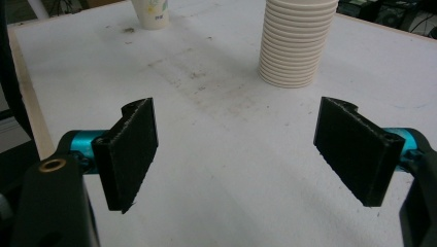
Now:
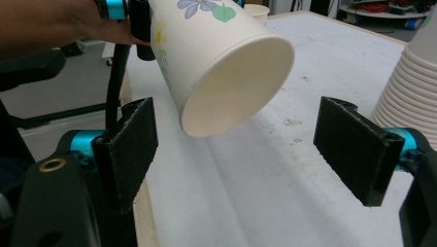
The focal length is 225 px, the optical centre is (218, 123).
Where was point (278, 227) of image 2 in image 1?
[183, 158]
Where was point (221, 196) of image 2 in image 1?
hidden
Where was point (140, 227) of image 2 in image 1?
hidden
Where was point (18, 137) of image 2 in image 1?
out of view
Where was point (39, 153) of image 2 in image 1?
out of view
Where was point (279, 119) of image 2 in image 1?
[186, 75]
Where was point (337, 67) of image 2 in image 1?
[238, 26]
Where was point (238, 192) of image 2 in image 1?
hidden
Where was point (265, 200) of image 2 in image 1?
[172, 140]
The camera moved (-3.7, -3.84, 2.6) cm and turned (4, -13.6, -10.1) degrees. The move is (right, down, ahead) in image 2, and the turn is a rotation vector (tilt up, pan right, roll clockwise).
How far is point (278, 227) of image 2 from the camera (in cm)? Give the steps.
Same point in image 1: (183, 158)
Lens distortion: small
Without the rotation = (183, 158) rotated by (-4, 13.6, 10.1) degrees = (229, 172)
Shift in y = 172 - 227 = -55 px
Pixels from centre = 172 - 123 = 49 px
Depth = (focal length × move down - pixels from centre × move ahead) / shift = (225 × (-3.84) - 49 × 2.6) / (-55) = (-864 - 127.4) / (-55) = -991.4 / (-55) = 18.0 cm
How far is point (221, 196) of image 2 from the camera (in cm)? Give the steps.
Same point in image 1: hidden, so can't triangulate
Estimated depth ≈ 19.9 cm
